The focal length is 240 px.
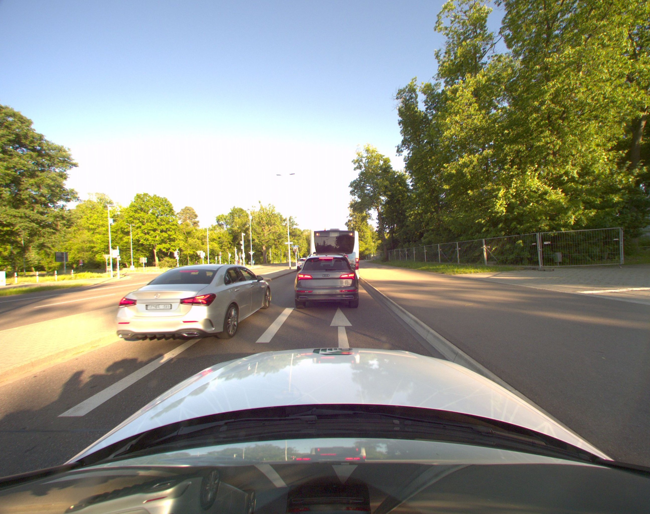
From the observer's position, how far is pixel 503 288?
27.1 feet

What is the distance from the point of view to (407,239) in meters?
37.6

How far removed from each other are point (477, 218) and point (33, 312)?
2268 cm

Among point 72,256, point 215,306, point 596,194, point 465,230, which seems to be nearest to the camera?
point 215,306

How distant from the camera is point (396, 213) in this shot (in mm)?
40687

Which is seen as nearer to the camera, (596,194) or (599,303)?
(599,303)

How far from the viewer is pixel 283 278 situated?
59.9 feet

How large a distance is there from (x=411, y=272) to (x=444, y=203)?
47.4 ft

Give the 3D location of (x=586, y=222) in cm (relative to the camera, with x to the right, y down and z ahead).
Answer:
(1374, -175, 1299)

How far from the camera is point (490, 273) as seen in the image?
13.2m

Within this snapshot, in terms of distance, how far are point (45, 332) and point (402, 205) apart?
3952cm

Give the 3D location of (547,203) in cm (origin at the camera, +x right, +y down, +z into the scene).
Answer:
(1276, -300, 1424)

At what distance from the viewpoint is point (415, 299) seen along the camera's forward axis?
23.8 ft

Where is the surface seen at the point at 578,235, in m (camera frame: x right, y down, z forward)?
(13.44, -1.10, 13.14)

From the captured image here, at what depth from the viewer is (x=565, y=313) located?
16.0 feet

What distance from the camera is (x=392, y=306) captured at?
6.96m

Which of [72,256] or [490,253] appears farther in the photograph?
[72,256]

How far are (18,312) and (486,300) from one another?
1400cm

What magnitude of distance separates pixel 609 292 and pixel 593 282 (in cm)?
225

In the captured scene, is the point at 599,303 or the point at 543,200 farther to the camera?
the point at 543,200

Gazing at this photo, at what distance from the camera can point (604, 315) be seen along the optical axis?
4.55 metres

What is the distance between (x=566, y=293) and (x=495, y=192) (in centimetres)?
1308

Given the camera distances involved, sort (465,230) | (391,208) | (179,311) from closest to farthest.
(179,311), (465,230), (391,208)
